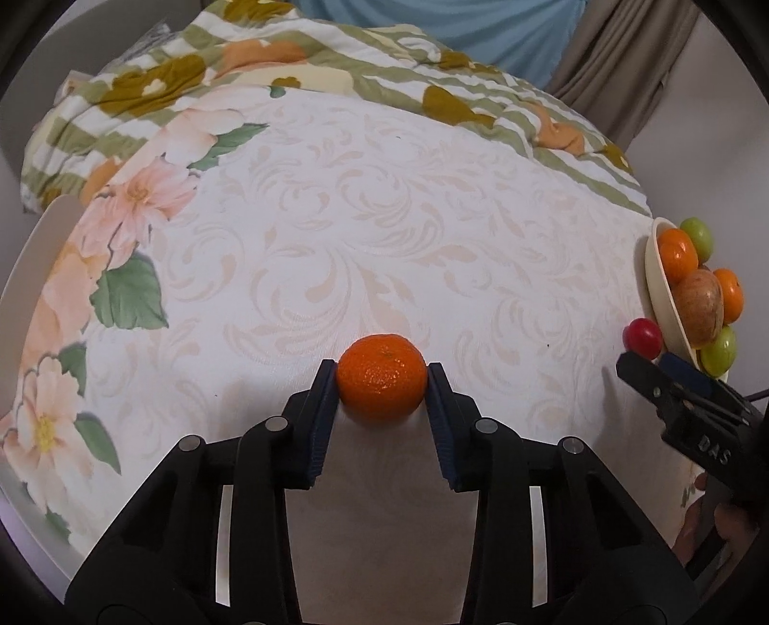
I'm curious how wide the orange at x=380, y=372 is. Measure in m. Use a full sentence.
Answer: Width-wise, the orange at x=380, y=372 comes in at 0.033 m.
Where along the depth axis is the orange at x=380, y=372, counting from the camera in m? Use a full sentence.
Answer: Along the camera's viewing axis, the orange at x=380, y=372 is 0.099 m out.
